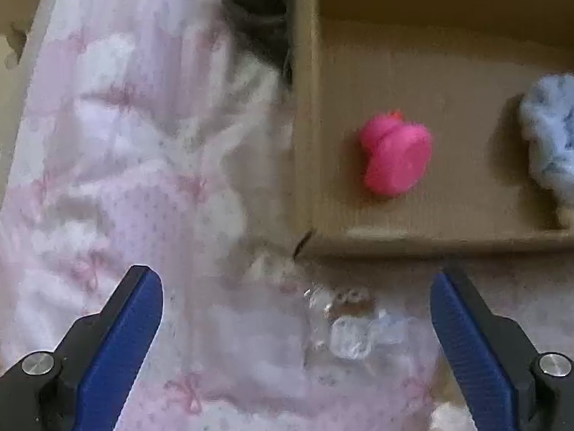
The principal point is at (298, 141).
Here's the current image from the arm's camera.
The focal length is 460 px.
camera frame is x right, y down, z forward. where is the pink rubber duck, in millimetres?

[56, 3, 257]

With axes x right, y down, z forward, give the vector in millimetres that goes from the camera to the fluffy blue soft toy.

[188, 4, 273]

